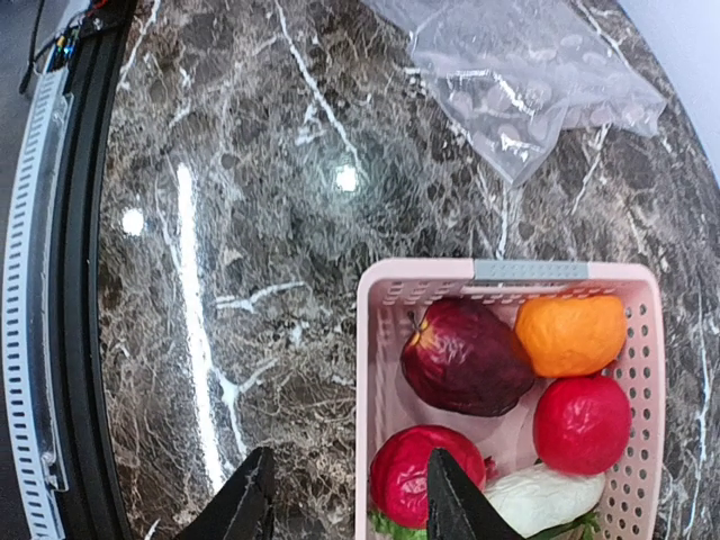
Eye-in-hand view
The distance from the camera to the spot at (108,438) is 25.2 centimetres.
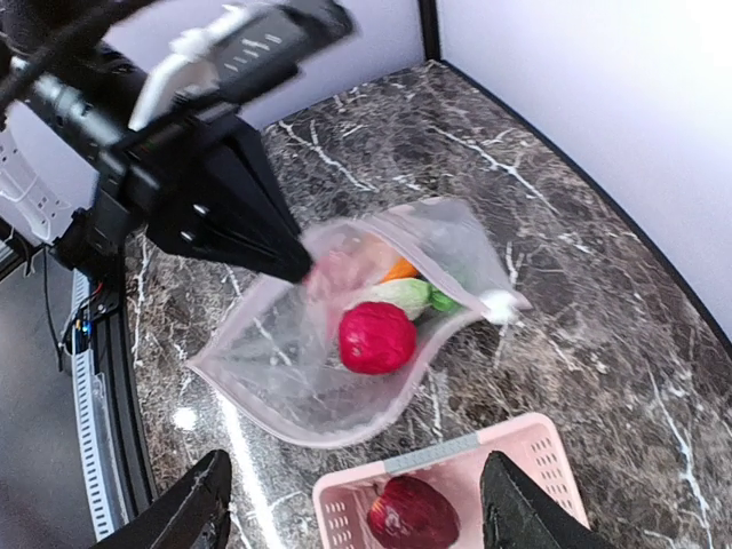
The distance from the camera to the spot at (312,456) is 38.6 centimetres.
